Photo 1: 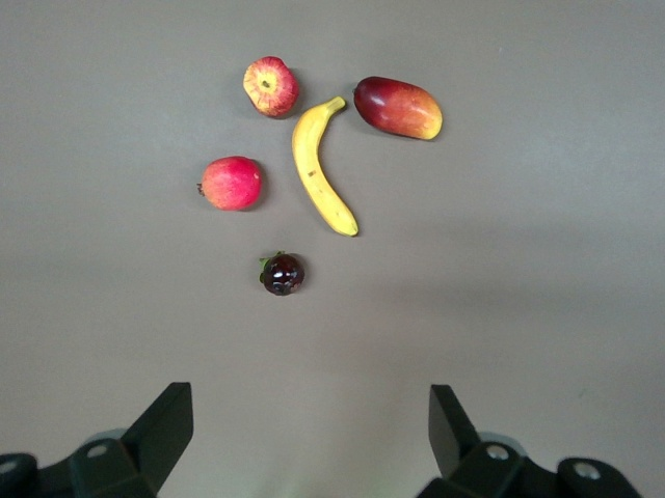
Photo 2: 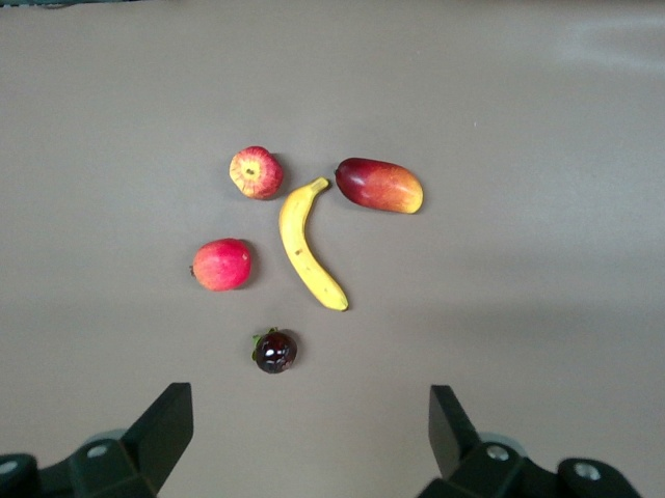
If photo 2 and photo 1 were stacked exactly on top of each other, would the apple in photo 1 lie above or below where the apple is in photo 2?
above

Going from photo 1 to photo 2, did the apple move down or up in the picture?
down

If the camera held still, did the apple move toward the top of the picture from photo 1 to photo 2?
no

